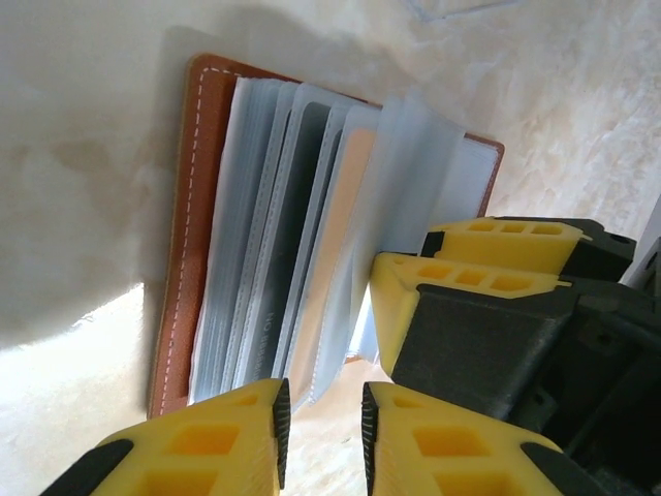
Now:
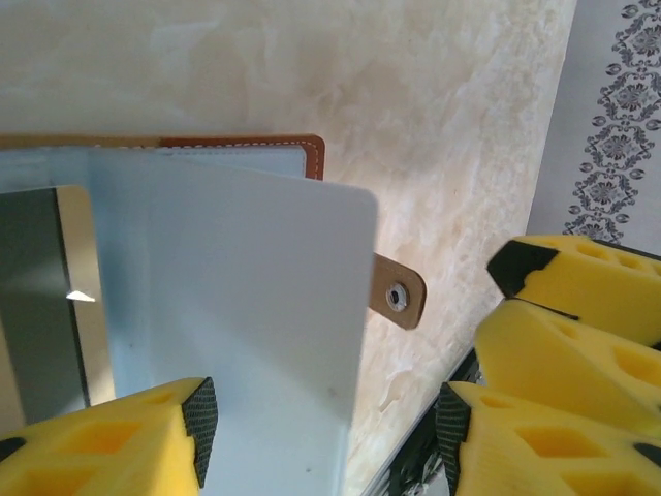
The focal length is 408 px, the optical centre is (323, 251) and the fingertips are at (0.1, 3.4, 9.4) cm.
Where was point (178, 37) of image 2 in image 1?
[477, 70]
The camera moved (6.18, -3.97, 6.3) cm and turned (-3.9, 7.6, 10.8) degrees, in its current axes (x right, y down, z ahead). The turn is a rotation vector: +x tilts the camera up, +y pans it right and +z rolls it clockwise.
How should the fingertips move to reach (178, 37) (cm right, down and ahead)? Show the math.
In image 1: (477, 70)
Lens distortion: small
With the camera's turn undone = (477, 70) rotated by (3.9, -7.6, -10.8) degrees = (384, 22)
Parallax in x = 384 - 178 = 206 px
Pixels from centre = 384 - 323 = 61 px
Depth = (focal length · move right - pixels from centre · move ahead) / parallax = (408 · 6.18 - 61 · 6.3) / 206 = (2521.44 - 384.3) / 206 = 2137.14 / 206 = 10.4 cm
Right of the camera = (x - centre x) · depth / focal length = (178 - 323) · 10.4 / 408 = -3.7 cm
Down from the camera = (y - centre y) · depth / focal length = (37 - 251) · 10.4 / 408 = -5.5 cm
Offset = (right, down, depth) - fingertips = (-3.7, -5.5, 10.4) - (0.1, 3.4, 9.4) = (-3.8, -8.9, 1.0) cm
Would the fingertips close on that exact spot? no
